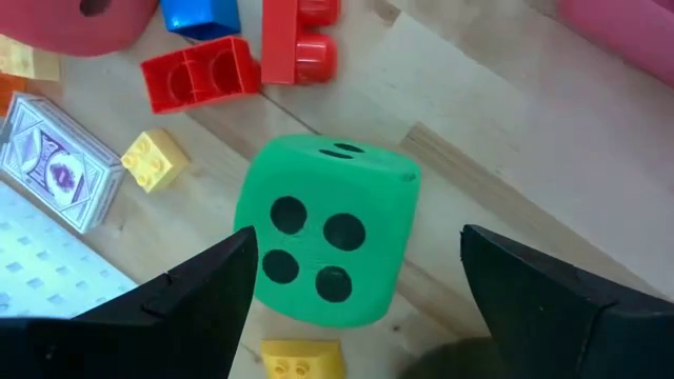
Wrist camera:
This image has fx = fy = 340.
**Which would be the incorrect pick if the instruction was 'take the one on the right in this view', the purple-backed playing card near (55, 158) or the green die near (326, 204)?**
the purple-backed playing card

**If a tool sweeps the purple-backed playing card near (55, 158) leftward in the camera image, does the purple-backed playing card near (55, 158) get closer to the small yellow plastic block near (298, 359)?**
no

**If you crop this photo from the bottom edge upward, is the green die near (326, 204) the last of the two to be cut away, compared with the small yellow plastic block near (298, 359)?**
yes

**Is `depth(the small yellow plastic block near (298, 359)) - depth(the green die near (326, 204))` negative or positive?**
positive

